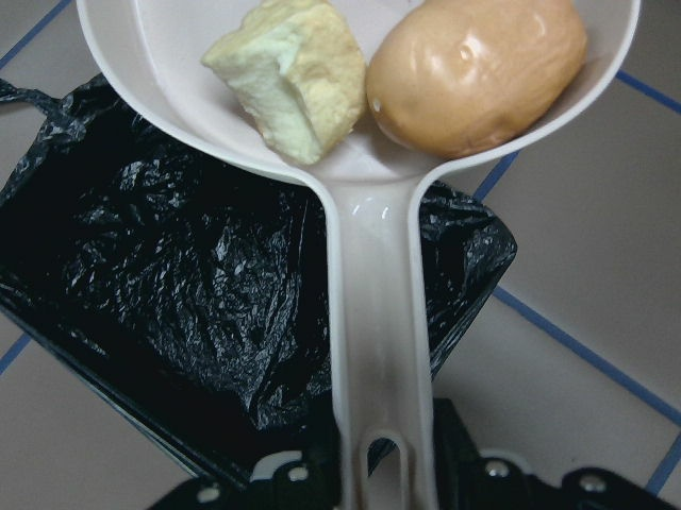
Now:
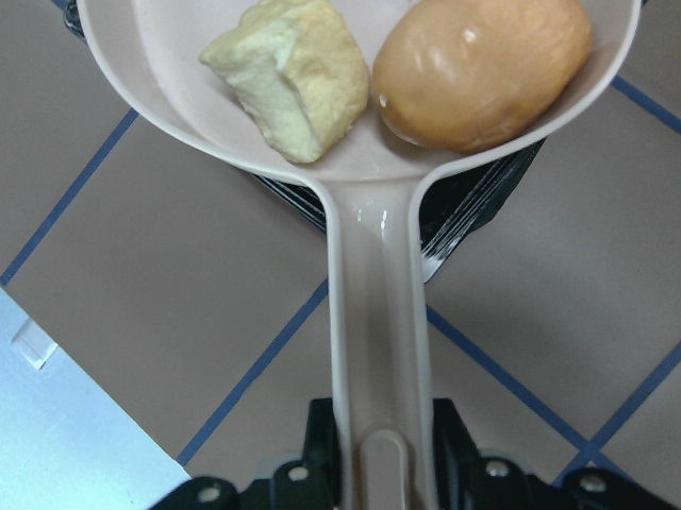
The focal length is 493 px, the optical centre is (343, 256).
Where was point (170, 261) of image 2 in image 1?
[61, 490]
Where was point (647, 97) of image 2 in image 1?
[534, 314]
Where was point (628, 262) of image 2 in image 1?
hidden
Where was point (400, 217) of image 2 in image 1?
moved
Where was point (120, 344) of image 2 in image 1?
out of view
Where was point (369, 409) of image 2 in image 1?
moved
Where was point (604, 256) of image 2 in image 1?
hidden
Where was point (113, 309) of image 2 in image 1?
out of view
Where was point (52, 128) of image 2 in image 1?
out of view
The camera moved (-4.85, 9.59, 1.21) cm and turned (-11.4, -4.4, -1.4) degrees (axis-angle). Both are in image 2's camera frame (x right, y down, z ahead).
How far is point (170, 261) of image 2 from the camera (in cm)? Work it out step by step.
Same point in image 1: (61, 490)
Lens distortion: small
Corrected for the turn = (61, 490) rotated by (11.4, 4.4, 1.4) degrees = (122, 367)
Parallax in y = 367 - 261 = 106 px
Pixels from centre = 367 - 256 = 111 px
Depth = (focal length · move down - pixels from centre · move ahead) / parallax = (493 · 9.59 - 111 · 1.21) / 106 = (4727.87 - 134.31) / 106 = 4593.56 / 106 = 43.3 cm
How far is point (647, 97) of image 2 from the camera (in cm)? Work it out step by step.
Same point in image 1: (534, 314)
Lens distortion: small
Corrected for the turn = (534, 314) rotated by (11.4, 4.4, 1.4) degrees = (578, 221)
Parallax in y = 221 - 97 = 124 px
Pixels from centre = 221 - 256 = -35 px
Depth = (focal length · move down - pixels from centre · move ahead) / parallax = (493 · 9.59 - (-35) · 1.21) / 124 = (4727.87 - (-42.35)) / 124 = 4770.22 / 124 = 38.5 cm
